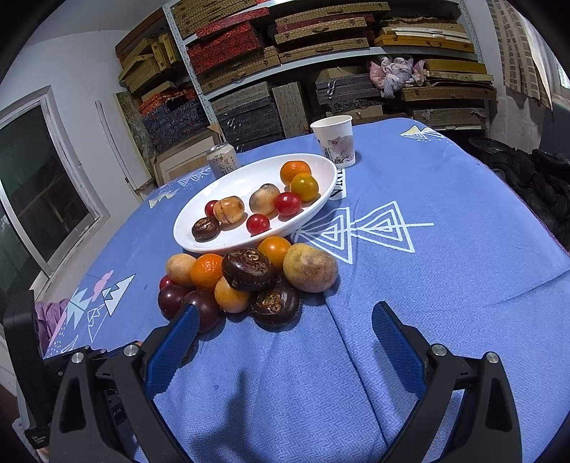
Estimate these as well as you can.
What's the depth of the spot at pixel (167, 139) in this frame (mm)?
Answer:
1394 millimeters
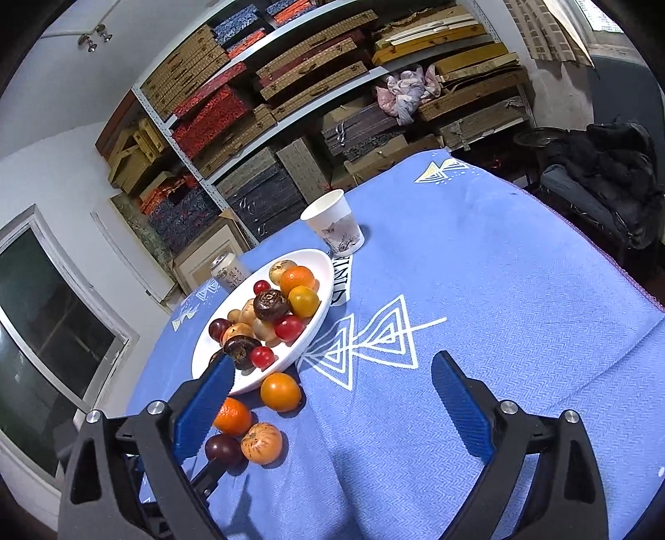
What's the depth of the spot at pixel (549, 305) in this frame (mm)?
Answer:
147 millimeters
